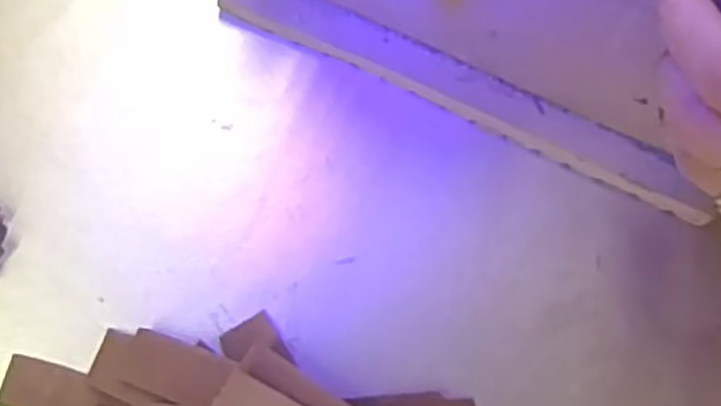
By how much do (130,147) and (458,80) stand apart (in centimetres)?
13.0

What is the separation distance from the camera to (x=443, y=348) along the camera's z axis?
0.29 metres

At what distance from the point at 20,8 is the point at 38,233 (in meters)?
0.09

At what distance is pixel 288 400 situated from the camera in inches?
10.08

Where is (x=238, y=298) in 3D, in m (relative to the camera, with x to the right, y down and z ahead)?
(-0.045, 0.035, 0.289)

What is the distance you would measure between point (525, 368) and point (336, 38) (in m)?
0.14

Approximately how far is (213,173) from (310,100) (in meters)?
0.05

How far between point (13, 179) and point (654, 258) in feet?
0.81

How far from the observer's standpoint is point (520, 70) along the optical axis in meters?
0.30

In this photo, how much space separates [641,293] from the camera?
1.010 ft

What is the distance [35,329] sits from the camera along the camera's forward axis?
0.913ft

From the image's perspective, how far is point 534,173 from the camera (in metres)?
0.31

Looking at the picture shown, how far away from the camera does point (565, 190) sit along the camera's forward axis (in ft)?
1.02

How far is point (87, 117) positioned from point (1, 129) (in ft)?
0.11

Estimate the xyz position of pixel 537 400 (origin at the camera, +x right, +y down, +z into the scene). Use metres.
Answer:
(0.062, 0.070, 0.294)

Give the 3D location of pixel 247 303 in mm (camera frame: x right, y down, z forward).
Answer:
(-42, 37, 289)

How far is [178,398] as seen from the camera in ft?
0.85

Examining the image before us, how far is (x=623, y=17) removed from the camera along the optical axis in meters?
0.26
